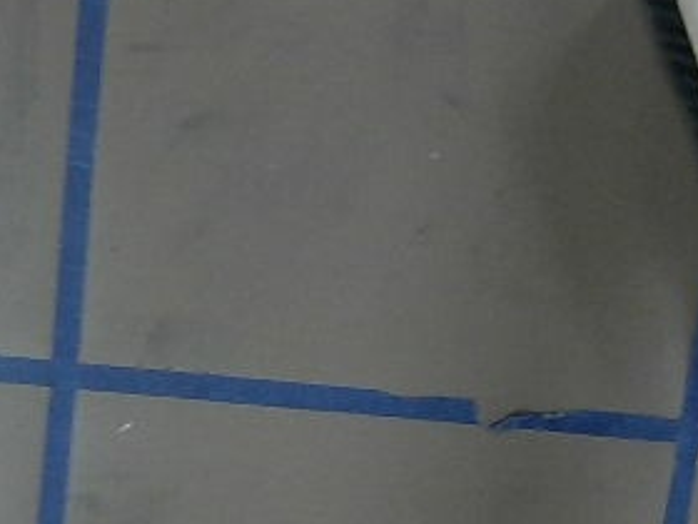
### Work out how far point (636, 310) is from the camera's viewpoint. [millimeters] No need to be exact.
439 millimeters

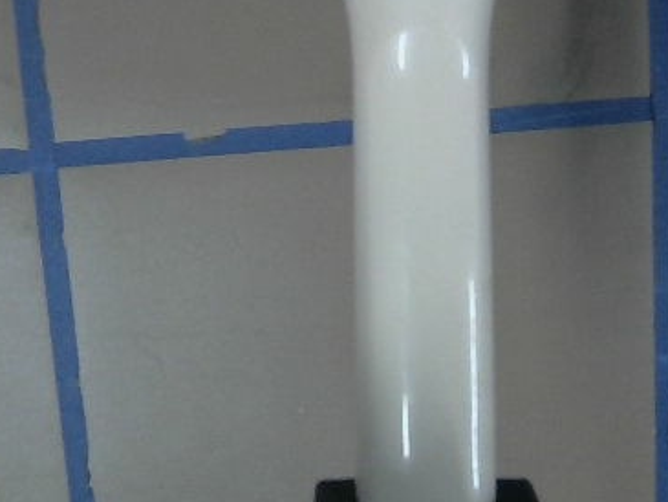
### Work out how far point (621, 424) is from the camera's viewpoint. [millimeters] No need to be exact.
355 millimeters

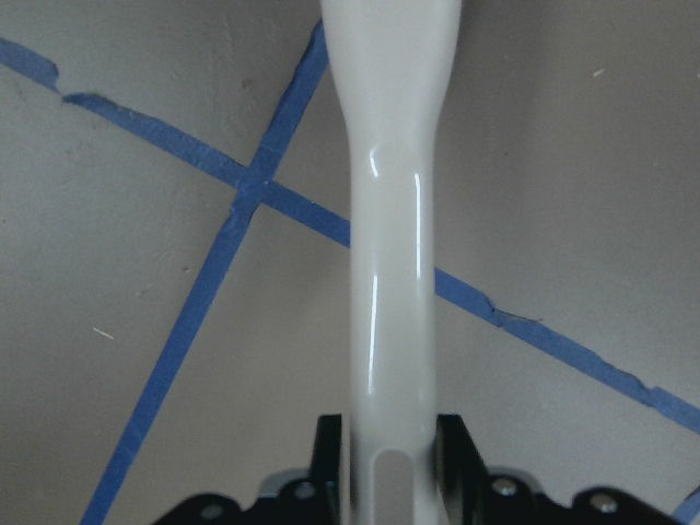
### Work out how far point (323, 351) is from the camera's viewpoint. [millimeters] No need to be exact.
215 millimeters

